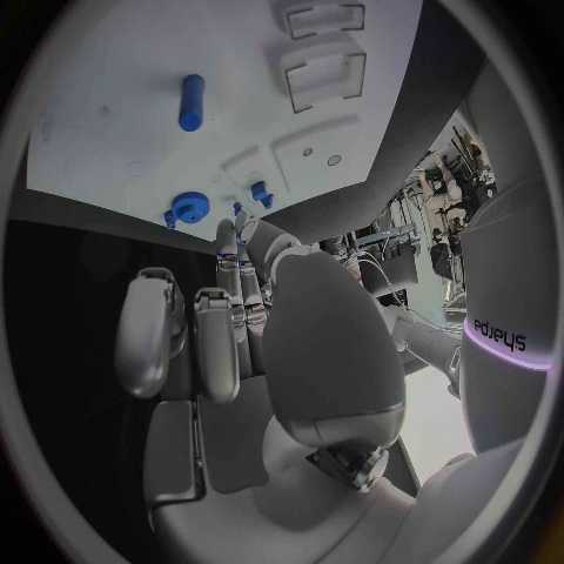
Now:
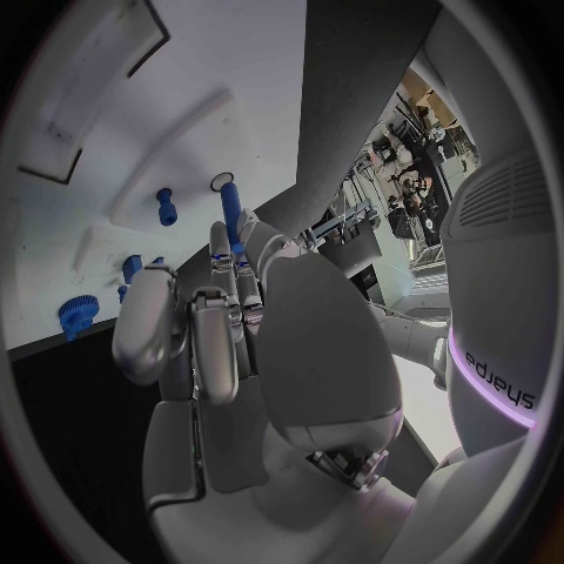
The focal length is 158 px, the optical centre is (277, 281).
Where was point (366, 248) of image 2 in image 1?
[403, 271]
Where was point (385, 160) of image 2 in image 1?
[436, 191]
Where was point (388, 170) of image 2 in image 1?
[437, 202]
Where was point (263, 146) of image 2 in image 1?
[358, 148]
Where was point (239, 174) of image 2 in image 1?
[340, 160]
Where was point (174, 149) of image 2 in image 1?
[325, 131]
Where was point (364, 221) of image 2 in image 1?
[407, 244]
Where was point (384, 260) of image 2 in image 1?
[419, 291]
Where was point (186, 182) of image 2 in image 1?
[318, 151]
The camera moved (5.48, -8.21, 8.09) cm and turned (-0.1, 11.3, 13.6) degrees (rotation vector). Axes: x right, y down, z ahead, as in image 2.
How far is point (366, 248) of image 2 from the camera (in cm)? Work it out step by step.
In image 1: (403, 271)
Lens distortion: too large to triangulate
Depth ≈ 136.5 cm
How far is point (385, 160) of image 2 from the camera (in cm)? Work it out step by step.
In image 1: (436, 191)
Lens distortion: too large to triangulate
Depth ≈ 195.9 cm
